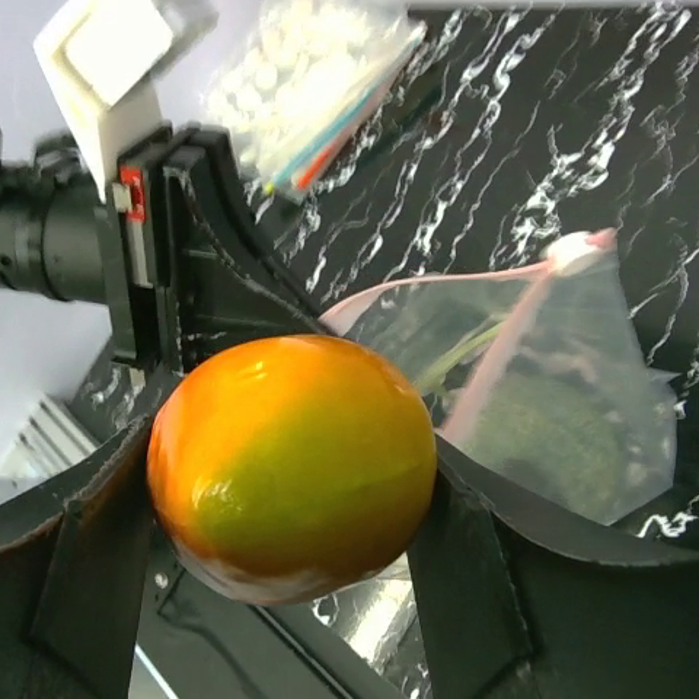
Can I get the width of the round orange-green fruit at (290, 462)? approx. 5.6 cm
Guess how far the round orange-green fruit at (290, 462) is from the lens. approx. 9.9 cm
